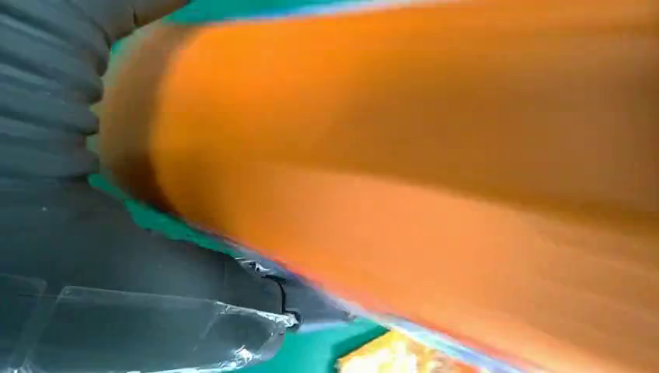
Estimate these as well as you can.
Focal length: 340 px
### Please determine how far apart the surface at x=418, y=354 and the surface at x=329, y=359 are.
1. 0.112 m
2. 0.178 m
1

### what depth is the surface at x=418, y=354 at
1. 0.384 m
2. 0.559 m
1

### What's the depth of the surface at x=329, y=359 in this frame?
1. 0.341 m
2. 0.085 m
3. 0.135 m
4. 0.215 m
1

